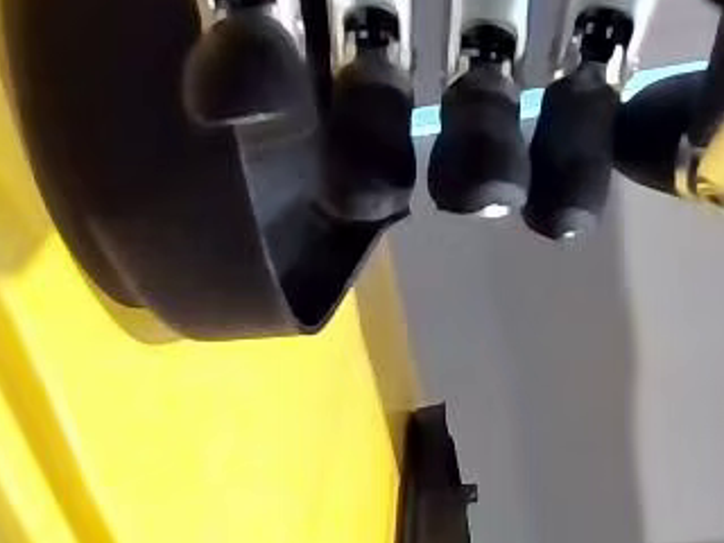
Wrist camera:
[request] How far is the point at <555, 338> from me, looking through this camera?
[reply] It's 93.6 cm away.
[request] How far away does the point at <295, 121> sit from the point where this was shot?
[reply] It's 11.9 cm away.
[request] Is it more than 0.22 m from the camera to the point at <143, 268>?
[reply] nope
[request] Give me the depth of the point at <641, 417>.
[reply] 98.8 cm.
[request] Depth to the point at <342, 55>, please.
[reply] Roughly 12.2 cm from the viewpoint.
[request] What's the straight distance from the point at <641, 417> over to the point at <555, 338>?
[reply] About 18.6 cm, straight-line.
